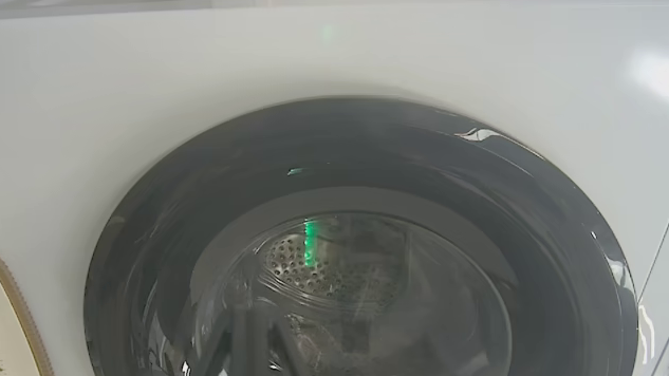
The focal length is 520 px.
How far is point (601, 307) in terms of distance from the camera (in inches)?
15.50

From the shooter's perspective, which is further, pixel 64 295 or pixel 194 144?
pixel 64 295

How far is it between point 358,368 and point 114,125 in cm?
33.3

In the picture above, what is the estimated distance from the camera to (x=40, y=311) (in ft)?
1.526

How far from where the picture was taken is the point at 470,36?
345 millimetres

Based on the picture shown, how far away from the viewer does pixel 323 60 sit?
1.160 feet

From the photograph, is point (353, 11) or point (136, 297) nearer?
point (353, 11)

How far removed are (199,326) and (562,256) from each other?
29.3 cm

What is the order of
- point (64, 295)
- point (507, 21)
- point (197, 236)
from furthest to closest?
point (64, 295) → point (197, 236) → point (507, 21)

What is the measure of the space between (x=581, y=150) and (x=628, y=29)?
0.079 meters

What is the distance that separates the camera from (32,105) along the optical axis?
0.368 m

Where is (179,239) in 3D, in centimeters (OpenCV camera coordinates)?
(-11.9, 3.9, 38.7)

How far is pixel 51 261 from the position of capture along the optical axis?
43.3cm

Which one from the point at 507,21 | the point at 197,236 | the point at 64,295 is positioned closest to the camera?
the point at 507,21

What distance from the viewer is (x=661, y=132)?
367 mm

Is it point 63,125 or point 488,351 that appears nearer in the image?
point 63,125

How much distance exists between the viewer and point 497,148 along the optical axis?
34.4 cm

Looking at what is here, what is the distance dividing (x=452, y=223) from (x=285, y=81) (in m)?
0.160

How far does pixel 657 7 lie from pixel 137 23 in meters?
0.319

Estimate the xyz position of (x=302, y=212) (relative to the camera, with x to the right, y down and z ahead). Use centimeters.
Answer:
(-2.4, 1.9, 39.6)

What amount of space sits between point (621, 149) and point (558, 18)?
10.2 cm

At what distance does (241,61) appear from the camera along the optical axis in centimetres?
35.4

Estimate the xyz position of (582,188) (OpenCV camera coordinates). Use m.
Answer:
(0.171, 0.001, 0.385)
